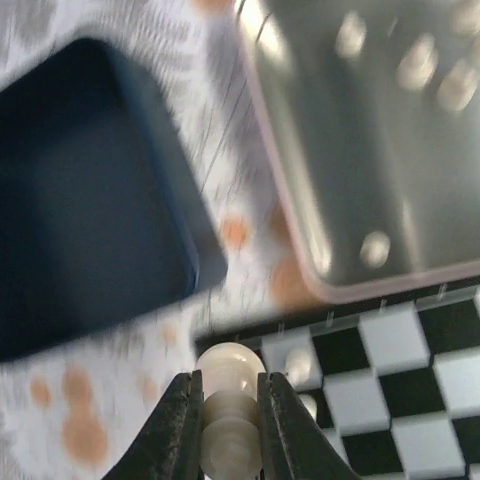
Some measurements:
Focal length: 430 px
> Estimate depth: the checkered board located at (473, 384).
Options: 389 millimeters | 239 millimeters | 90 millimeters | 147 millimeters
239 millimeters
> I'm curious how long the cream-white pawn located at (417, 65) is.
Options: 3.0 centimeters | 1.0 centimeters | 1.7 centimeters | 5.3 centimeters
3.0 centimeters
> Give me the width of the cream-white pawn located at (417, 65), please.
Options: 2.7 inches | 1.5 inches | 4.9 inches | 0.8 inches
0.8 inches
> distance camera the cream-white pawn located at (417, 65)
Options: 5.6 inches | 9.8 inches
9.8 inches
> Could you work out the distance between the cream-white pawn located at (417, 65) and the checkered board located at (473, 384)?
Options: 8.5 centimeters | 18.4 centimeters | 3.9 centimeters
18.4 centimeters
